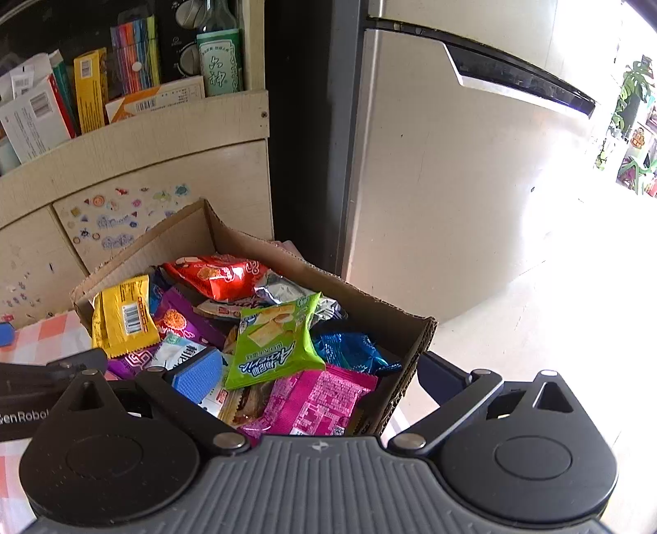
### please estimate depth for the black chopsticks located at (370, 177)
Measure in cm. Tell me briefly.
I don't see the black chopsticks anywhere in the frame.

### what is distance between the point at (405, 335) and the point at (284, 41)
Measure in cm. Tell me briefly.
My estimate is 41.7 centimeters.

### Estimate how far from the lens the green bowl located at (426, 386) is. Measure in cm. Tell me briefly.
I don't see a green bowl.

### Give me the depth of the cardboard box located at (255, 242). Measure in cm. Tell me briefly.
About 31.1 centimeters from the camera.

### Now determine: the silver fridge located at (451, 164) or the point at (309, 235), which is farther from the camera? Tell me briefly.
The point at (309, 235) is the more distant one.

